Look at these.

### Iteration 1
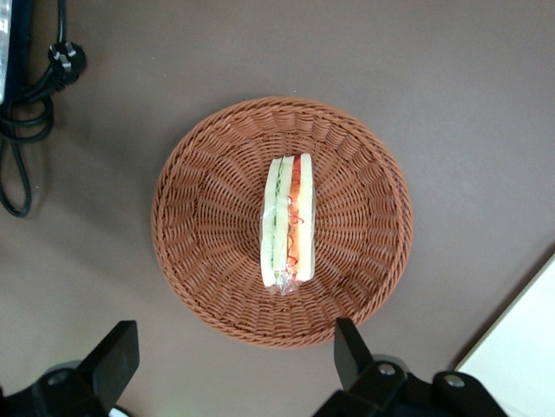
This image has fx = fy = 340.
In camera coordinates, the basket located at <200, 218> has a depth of 42.6 centimetres.
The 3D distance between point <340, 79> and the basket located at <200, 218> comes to 23.8 centimetres.
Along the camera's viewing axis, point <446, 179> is 41.2 centimetres out.

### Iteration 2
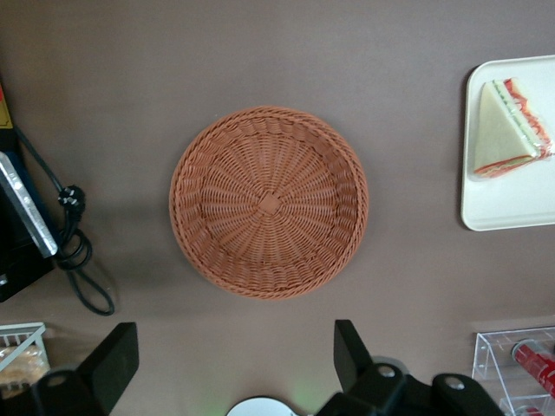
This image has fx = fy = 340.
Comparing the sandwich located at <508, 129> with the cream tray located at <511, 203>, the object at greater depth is the cream tray.
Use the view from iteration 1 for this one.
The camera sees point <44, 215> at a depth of 44.8 centimetres.
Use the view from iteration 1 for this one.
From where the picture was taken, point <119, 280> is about 46.5 centimetres away.
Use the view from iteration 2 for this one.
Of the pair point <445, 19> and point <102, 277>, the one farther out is point <102, 277>.
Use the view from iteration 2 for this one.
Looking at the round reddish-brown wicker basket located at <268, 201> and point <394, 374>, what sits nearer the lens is point <394, 374>.
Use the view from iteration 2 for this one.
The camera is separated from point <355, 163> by 48.3 centimetres.
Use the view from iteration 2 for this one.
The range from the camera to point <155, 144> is 52.6 centimetres.
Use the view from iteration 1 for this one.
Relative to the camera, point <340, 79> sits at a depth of 39.1 centimetres.
